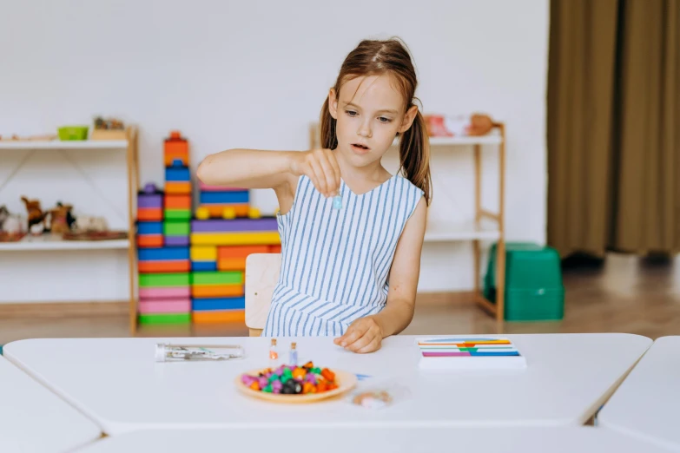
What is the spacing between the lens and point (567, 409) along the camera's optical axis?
1.01 m

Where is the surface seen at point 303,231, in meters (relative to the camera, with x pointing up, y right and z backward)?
(-0.01, -0.07, -1.65)

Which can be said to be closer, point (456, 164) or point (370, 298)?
point (370, 298)

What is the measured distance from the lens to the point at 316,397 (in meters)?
1.01

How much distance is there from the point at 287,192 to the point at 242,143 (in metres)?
2.03

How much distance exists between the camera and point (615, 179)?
4828 millimetres

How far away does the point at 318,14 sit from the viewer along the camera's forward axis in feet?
12.0

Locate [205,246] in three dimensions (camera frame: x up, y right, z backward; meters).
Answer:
(-0.09, -0.57, -3.49)

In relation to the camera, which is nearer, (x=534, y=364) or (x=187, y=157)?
(x=534, y=364)

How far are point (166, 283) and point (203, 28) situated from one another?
1.13 meters

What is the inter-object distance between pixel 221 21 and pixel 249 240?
0.99 metres

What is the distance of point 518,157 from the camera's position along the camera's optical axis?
385cm

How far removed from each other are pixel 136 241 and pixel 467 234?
140 centimetres

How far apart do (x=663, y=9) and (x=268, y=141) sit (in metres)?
2.51

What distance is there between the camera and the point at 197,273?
11.5 ft

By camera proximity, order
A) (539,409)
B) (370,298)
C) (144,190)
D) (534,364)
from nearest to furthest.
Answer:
(539,409)
(534,364)
(370,298)
(144,190)

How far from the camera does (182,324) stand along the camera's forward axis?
3479mm

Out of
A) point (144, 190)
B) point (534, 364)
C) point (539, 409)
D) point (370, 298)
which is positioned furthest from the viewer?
point (144, 190)

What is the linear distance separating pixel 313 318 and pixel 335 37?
7.66 ft

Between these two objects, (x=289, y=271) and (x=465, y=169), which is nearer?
(x=289, y=271)

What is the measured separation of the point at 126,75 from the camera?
3.58 metres

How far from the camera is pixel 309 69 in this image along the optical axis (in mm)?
3668

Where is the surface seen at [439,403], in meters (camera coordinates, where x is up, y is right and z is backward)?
(-0.22, 0.12, -1.03)
